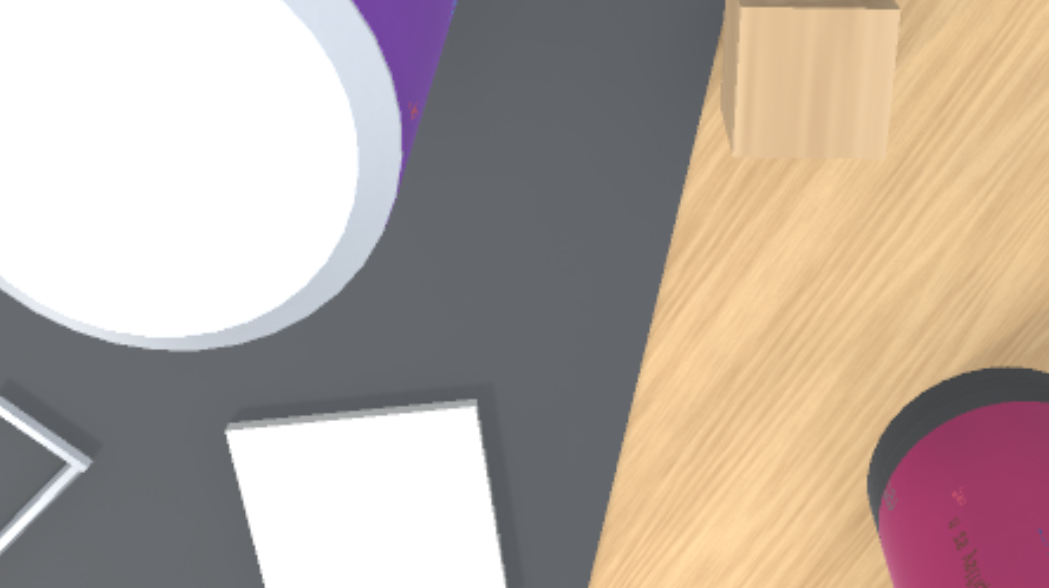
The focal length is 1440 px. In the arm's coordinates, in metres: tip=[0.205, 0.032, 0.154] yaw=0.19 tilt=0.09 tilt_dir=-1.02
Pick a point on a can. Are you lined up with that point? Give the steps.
Can: at (197, 55)
Going straight down, the gripper lands at: (549, 4)
Error right in the image ≈ -0.032 m
Error up in the image ≈ 0.032 m (measured in the arm's xy plane; from this camera angle, the point appears below the landing spot)
Image right, in the arm's axes = (cos(yaw), sin(yaw)) = (cos(0.19), sin(0.19)) = (0.982, 0.189)
Image up, in the arm's axes = (-sin(yaw), cos(yaw)) = (-0.189, 0.982)
Move = error right × image right + error up × image up = -0.032 × (0.982, 0.189) + 0.032 × (-0.189, 0.982) = (-0.037, 0.025) m
Target = tip + move = (0.205, 0.032) + (-0.037, 0.025) = (0.168, 0.057) m
Length of the move = √((-0.037)² + 0.025²) = 0.045 m
Lined up (within 0.02 m)? 0.045 ≥ 0.02, so no
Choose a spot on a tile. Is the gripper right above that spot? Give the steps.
Tile: at (372, 513)
Going straight down, the gripper lands at: (549, 4)
Error right in the image ≈ -0.040 m
Error up in the image ≈ -0.118 m
Image right, in the arm's axes = (cos(yaw), sin(yaw)) = (cos(0.19), sin(0.19)) = (0.982, 0.189)
Image up, in the arm's axes = (-sin(yaw), cos(yaw)) = (-0.189, 0.982)
Move = error right × image right + error up × image up = -0.040 × (0.982, 0.189) + (-0.118) × (-0.189, 0.982) = (-0.017, -0.123) m
Target = tip + move = (0.205, 0.032) + (-0.017, -0.123) = (0.188, -0.091) m
Length of the move = √((-0.017)² + (-0.123)²) = 0.124 m
Lined up (within 0.02 m)? 0.124 ≥ 0.02, so no
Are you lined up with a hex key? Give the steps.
Hex key: at (20, 520)
Going straight down, the gripper lands at: (549, 4)
Error right in the image ≈ -0.119 m
Error up in the image ≈ -0.120 m
Image right, in the arm's axes = (cos(yaw), sin(yaw)) = (cos(0.19), sin(0.19)) = (0.982, 0.189)
Image up, in the arm's axes = (-sin(yaw), cos(yaw)) = (-0.189, 0.982)
Move = error right × image right + error up × image up = -0.119 × (0.982, 0.189) + (-0.120) × (-0.189, 0.982) = (-0.094, -0.140) m
Target = tip + move = (0.205, 0.032) + (-0.094, -0.140) = (0.111, -0.108) m
Length of the move = √((-0.094)² + (-0.140)²) = 0.169 m
Lined up (within 0.02 m)? 0.169 ≥ 0.02, so no
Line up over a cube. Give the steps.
Cube: at (806, 62)
Going straight down, the gripper lands at: (549, 4)
Error right in the image ≈ 0.047 m
Error up in the image ≈ -0.002 m
Image right, in the arm's axes = (cos(yaw), sin(yaw)) = (cos(0.19), sin(0.19)) = (0.982, 0.189)
Image up, in the arm's axes = (-sin(yaw), cos(yaw)) = (-0.189, 0.982)
Move = error right × image right + error up × image up = 0.047 × (0.982, 0.189) + (-0.002) × (-0.189, 0.982) = (0.047, 0.007) m
Target = tip + move = (0.205, 0.032) + (0.047, 0.007) = (0.252, 0.039) m
Length of the move = √(0.047² + 0.007²) = 0.048 m
Already lined up (within 0.02 m)? 0.048 ≥ 0.02, so no
